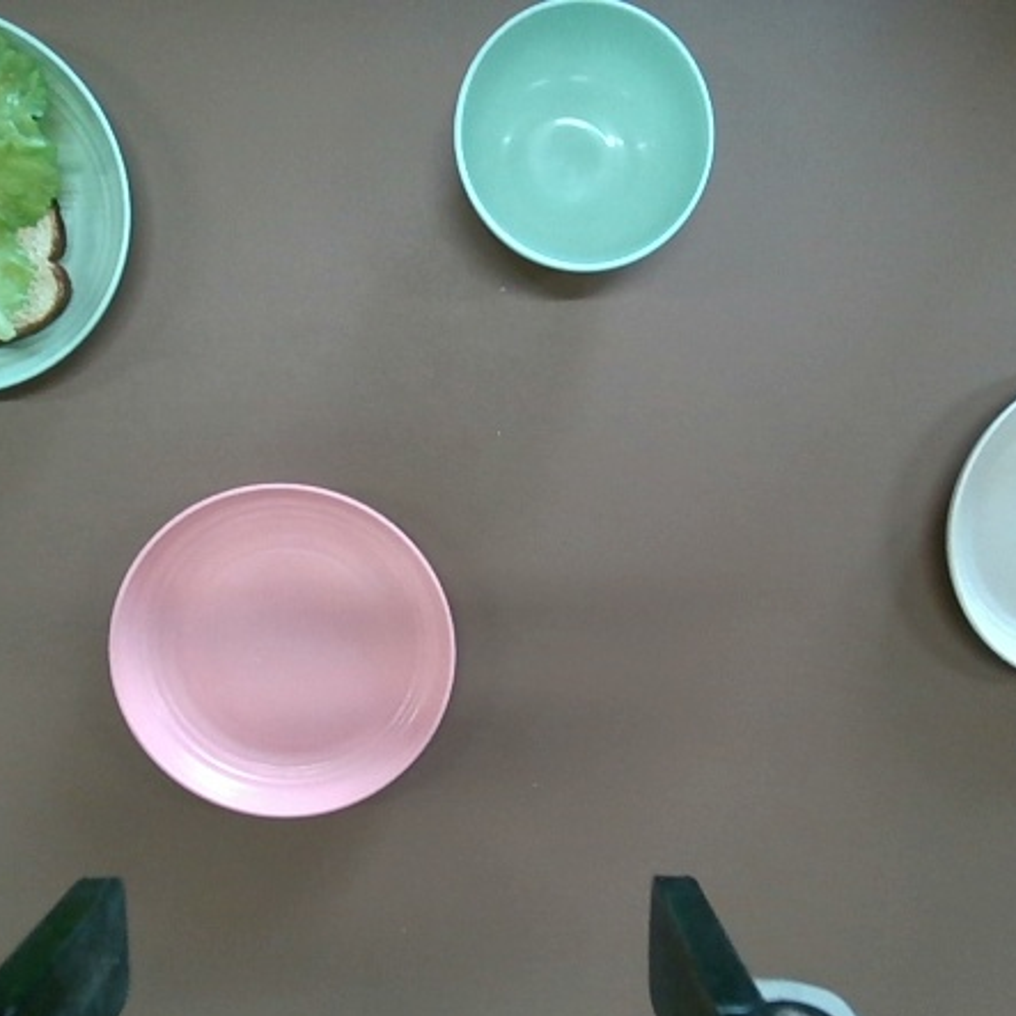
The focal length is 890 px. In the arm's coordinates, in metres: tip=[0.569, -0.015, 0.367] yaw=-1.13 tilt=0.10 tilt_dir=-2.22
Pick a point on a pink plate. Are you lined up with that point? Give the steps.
Pink plate: at (283, 652)
Spot straight below the gripper: (401, 561)
Error right in the picture ≈ -0.074 m
Error up in the picture ≈ -0.056 m
Picture right, in the arm's axes = (cos(yaw), sin(yaw)) = (cos(-1.13), sin(-1.13)) = (0.427, -0.904)
Picture up, in the arm's axes = (-sin(yaw), cos(yaw)) = (0.904, 0.427)
Move = error right × picture right + error up × picture up = -0.074 × (0.427, -0.904) + (-0.056) × (0.904, 0.427) = (-0.082, 0.043) m
New position = tip + move = (0.569, -0.015) + (-0.082, 0.043) = (0.487, 0.028) m
Length of the move = √((-0.082)² + 0.043²) = 0.093 m
Lined up (within 0.02 m)? 0.093 ≥ 0.02, so no
